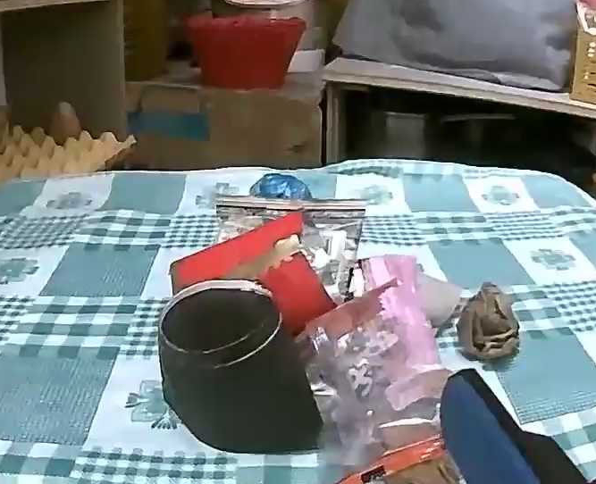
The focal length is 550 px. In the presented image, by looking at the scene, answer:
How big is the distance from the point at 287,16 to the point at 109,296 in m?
0.863

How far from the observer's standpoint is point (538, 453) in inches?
3.18

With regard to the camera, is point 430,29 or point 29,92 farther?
point 430,29

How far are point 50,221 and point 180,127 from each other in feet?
1.542

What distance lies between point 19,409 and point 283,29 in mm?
818

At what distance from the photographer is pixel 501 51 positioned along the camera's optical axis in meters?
0.953

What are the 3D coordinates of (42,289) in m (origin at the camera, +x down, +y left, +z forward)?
(0.038, 0.192, 0.385)

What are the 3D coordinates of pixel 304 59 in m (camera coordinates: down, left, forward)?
(-0.385, -0.020, 1.126)

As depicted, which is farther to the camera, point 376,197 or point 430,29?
point 430,29

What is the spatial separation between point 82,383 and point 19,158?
0.626 metres

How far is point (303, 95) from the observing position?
0.899m

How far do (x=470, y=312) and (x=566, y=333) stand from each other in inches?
3.89

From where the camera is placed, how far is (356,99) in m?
1.074

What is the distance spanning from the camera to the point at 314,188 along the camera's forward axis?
22.78 inches

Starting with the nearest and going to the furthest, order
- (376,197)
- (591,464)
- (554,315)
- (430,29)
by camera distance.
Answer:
(591,464), (554,315), (376,197), (430,29)

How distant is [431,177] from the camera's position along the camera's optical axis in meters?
0.631

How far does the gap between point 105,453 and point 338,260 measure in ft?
0.552

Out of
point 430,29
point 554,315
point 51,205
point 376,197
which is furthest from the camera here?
point 430,29

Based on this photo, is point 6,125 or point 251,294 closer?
point 251,294

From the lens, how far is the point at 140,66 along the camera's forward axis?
3.231ft

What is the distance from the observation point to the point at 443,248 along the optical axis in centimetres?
48.6

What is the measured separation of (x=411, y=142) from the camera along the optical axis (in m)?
1.070

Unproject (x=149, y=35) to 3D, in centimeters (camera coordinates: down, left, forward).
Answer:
(-41.1, 28.5, 101.1)
